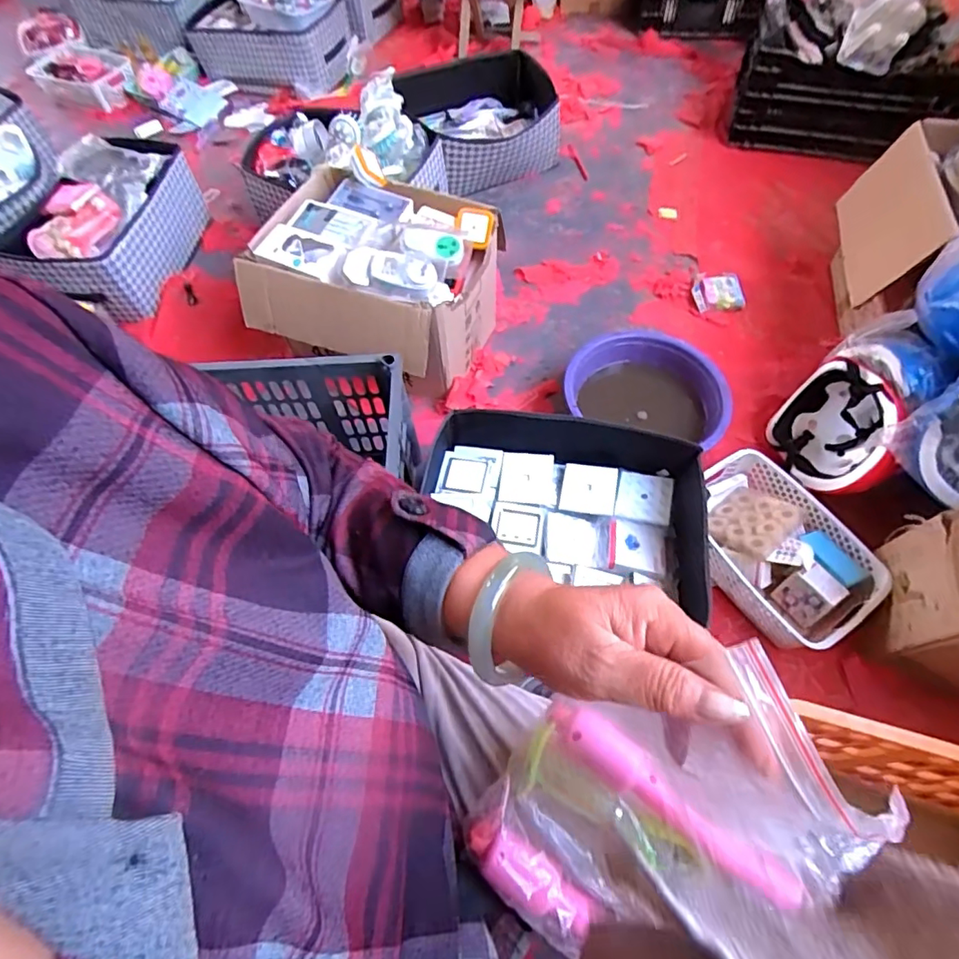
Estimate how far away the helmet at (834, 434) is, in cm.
92.5
